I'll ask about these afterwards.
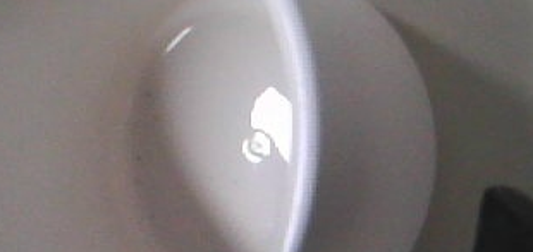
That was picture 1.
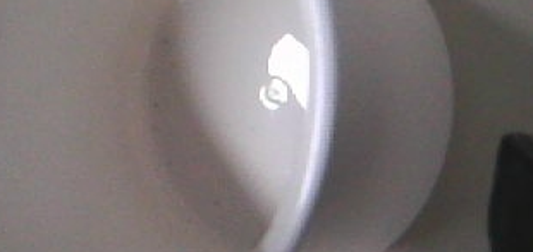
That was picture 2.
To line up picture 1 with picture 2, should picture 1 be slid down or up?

Up

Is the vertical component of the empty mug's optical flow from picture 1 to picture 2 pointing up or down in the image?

Up

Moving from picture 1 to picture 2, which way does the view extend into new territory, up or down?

Down

